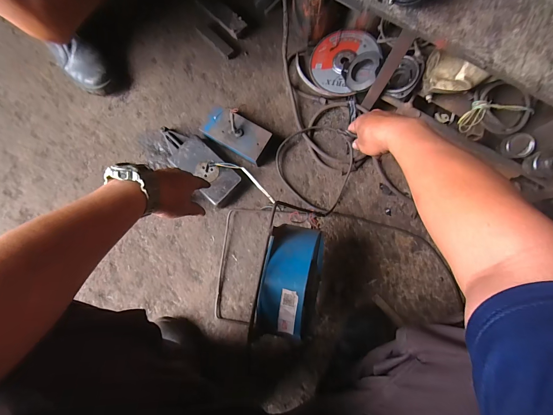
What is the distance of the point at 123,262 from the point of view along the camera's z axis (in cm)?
68.0

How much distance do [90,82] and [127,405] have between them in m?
0.727

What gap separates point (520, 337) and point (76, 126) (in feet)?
3.002

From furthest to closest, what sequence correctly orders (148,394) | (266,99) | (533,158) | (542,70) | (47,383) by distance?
1. (266,99)
2. (533,158)
3. (542,70)
4. (148,394)
5. (47,383)

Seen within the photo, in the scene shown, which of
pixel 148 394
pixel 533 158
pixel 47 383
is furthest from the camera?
pixel 533 158

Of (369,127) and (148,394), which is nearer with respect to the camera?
(148,394)

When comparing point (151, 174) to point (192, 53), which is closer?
point (151, 174)

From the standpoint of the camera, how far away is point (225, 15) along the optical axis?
73.4 cm

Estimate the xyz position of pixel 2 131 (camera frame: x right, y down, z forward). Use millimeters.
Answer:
(-709, -196, 718)

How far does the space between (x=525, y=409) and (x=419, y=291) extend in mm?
527

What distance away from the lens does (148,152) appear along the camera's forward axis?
0.711 m

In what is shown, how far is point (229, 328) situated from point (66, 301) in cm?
43.7

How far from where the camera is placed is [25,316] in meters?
0.233

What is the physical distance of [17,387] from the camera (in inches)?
9.23

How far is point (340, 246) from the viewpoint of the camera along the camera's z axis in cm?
67.3

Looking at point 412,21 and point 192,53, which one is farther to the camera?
point 192,53

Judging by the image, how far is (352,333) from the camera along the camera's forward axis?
0.593m

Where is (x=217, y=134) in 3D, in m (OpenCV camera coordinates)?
(-0.142, -0.175, 0.667)

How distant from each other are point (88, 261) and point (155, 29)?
2.394 ft

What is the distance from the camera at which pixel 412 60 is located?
59.1cm

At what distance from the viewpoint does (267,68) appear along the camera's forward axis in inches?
29.11

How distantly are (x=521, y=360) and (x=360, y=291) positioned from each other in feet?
1.617

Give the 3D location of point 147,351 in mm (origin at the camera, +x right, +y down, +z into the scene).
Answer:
(-161, 179, 347)
